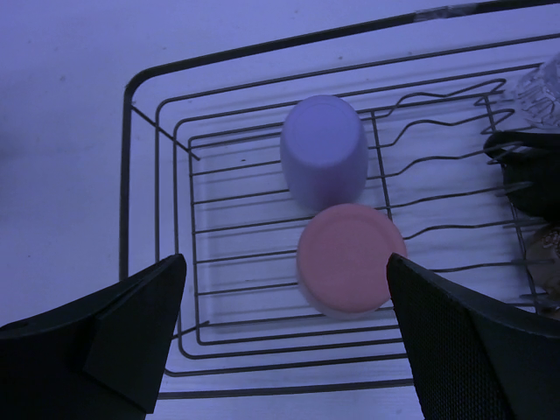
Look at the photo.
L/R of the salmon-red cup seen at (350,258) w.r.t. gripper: Right
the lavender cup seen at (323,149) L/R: Right
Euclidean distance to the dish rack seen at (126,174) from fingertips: 17.3 centimeters
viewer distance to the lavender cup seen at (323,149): 22.6 centimeters
